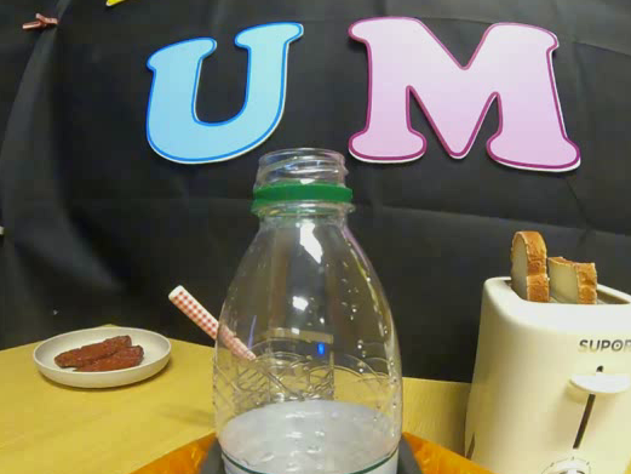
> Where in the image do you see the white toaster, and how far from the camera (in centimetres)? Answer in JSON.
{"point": [566, 387], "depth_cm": 17.4}
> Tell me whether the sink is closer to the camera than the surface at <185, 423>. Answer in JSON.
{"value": null}
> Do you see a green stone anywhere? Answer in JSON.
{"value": false}
